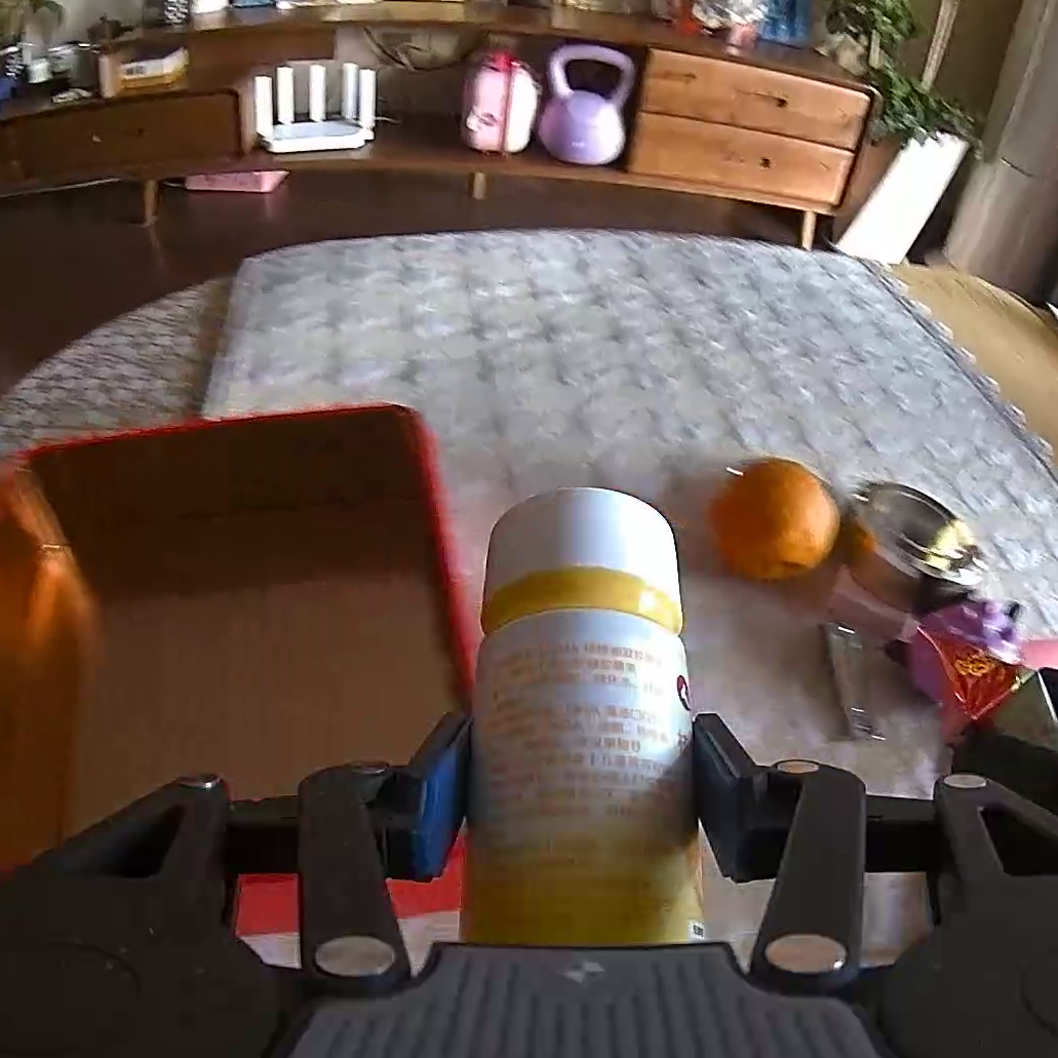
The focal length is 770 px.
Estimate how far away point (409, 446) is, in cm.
31.2
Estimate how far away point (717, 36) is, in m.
1.435
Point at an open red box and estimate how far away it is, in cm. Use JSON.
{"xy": [436, 520], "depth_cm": 27.4}
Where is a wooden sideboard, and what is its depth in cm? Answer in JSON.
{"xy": [744, 120], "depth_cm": 146.1}
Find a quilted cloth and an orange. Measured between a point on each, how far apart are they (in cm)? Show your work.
Quilted cloth: pixel (590, 356), depth ~ 45.9 cm
Orange: pixel (775, 520), depth ~ 31.9 cm
Difference across the image ~ 12.9 cm
Depth difference = 45.9 - 31.9 = 14.0 cm
Straight-line distance = sqrt(difference across the image**2 + depth difference**2) = sqrt(12.9**2 + 14.0**2) = 19.0 cm
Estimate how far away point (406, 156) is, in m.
1.507
